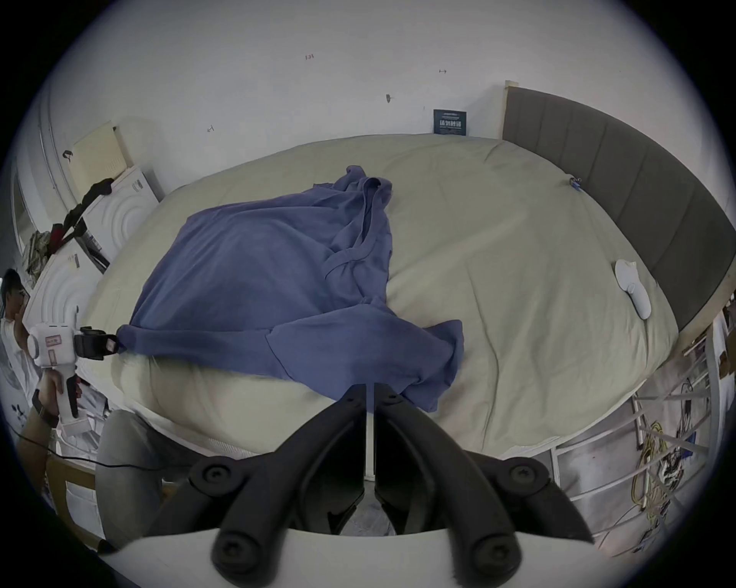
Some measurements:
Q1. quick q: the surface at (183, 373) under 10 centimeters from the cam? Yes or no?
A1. No.

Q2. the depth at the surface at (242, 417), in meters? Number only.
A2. 0.196

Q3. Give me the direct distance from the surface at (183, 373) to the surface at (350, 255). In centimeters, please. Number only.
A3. 30.8

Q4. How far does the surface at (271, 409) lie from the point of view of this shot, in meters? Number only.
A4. 0.204

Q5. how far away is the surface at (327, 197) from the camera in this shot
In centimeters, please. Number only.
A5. 39.8

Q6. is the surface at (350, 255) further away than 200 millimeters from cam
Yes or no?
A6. Yes.

